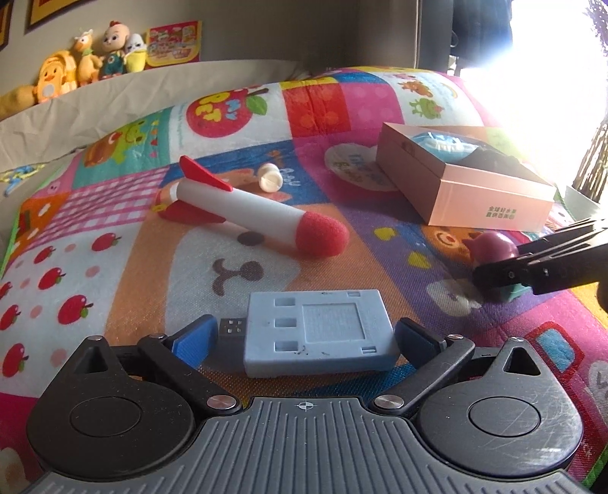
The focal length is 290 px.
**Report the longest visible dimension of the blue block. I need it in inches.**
2.8 inches

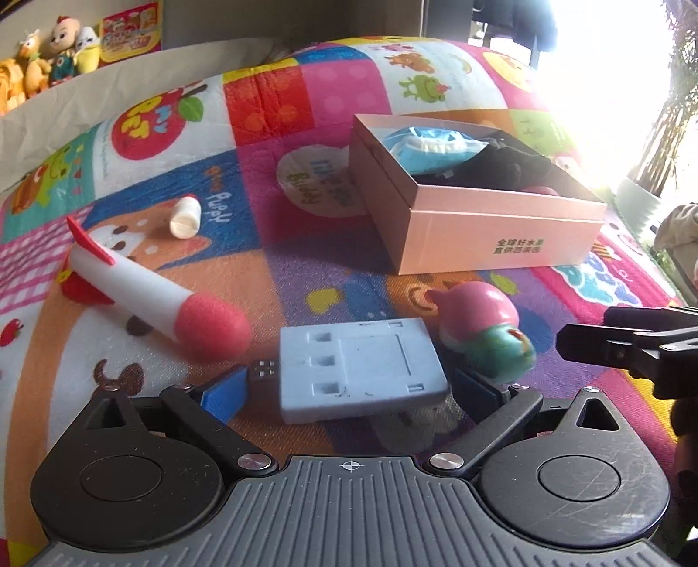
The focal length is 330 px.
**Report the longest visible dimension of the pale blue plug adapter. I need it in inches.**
2.7 inches

